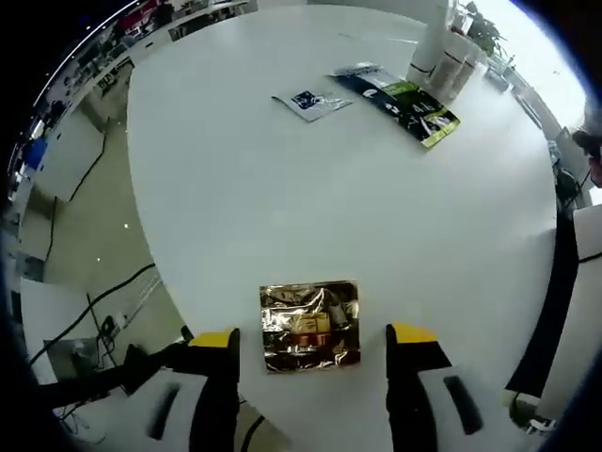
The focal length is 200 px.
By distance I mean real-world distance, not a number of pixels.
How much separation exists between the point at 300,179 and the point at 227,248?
0.251 feet

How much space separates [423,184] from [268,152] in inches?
5.58

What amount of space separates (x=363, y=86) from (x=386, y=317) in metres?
0.244

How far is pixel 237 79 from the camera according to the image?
19.0cm

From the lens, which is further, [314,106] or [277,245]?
[314,106]

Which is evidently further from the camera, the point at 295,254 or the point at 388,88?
the point at 388,88

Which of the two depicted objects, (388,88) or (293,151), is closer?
(293,151)

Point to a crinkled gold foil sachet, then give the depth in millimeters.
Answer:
[309,325], 121 millimeters

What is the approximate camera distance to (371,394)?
112 mm

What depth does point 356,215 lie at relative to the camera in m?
0.146

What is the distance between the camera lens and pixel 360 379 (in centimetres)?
11.6

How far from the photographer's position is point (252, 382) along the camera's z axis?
113mm

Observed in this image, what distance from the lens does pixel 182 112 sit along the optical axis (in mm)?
174

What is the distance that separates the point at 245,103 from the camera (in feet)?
0.574

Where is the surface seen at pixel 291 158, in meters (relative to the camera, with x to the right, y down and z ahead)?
(-0.016, -0.066, 0.156)

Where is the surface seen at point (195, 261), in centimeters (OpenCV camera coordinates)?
(-8.7, 1.7, 13.3)

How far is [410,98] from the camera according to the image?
0.177 meters

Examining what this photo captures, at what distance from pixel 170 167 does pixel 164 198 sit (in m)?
0.035
